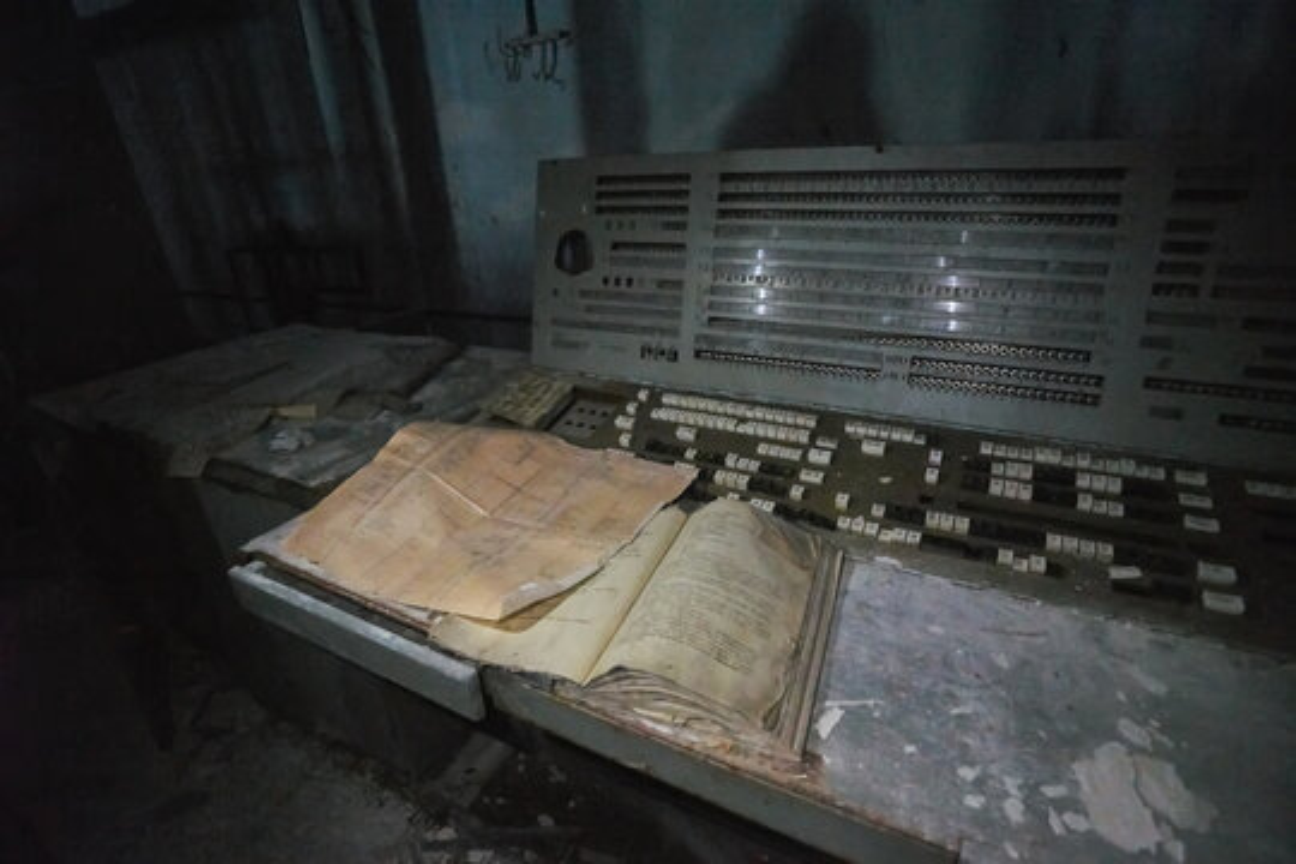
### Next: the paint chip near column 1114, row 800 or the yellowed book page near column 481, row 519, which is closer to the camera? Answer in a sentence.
Of the paint chip near column 1114, row 800 and the yellowed book page near column 481, row 519, the shallower in depth is the paint chip.

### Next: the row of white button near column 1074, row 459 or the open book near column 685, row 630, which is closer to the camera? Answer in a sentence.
Of the row of white button near column 1074, row 459 and the open book near column 685, row 630, the shallower in depth is the open book.

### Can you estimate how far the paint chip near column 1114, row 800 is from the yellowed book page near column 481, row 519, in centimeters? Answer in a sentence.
The vector from the yellowed book page near column 481, row 519 to the paint chip near column 1114, row 800 has a length of 62.7 cm.

